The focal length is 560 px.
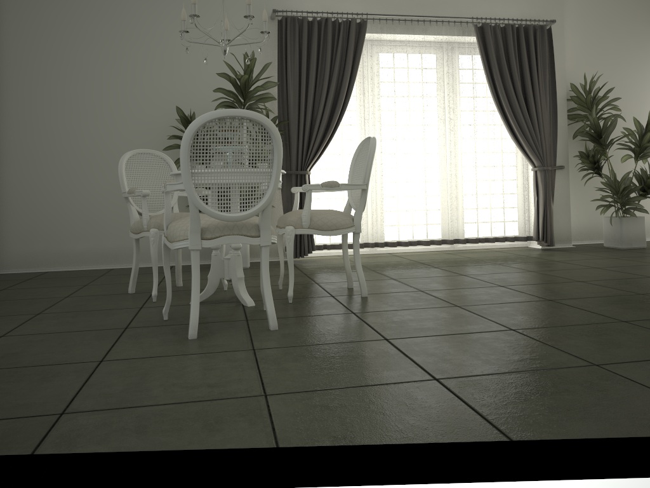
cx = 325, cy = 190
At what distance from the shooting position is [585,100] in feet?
21.8

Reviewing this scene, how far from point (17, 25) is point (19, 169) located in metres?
1.45

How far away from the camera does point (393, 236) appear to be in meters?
6.20

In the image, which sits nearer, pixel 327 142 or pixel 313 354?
pixel 313 354

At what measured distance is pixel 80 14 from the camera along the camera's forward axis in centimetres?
575

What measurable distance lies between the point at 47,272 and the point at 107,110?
1719 mm

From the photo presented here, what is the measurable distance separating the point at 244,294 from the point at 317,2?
12.8 ft

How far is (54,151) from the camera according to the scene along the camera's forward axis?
567 cm

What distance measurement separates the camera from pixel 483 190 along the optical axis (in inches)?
254

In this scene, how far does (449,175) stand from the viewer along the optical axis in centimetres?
636

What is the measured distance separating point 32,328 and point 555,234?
224 inches

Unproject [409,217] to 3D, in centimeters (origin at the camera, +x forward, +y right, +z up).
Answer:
(626, 94, -30)

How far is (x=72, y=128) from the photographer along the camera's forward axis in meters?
5.71

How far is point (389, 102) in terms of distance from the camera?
20.5 feet

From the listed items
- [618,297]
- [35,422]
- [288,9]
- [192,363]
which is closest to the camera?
[35,422]

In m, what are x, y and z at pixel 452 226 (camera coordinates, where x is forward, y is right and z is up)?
(6.34, 1.45, -0.40)

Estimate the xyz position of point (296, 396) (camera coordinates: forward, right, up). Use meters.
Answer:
(1.80, -0.09, -0.66)

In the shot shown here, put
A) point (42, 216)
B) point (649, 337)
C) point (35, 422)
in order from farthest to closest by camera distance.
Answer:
1. point (42, 216)
2. point (649, 337)
3. point (35, 422)

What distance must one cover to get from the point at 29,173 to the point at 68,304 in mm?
2517

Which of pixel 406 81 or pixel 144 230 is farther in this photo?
pixel 406 81

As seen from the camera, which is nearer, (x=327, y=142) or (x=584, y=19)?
(x=327, y=142)

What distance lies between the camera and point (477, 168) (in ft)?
21.0

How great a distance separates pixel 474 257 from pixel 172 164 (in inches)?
128
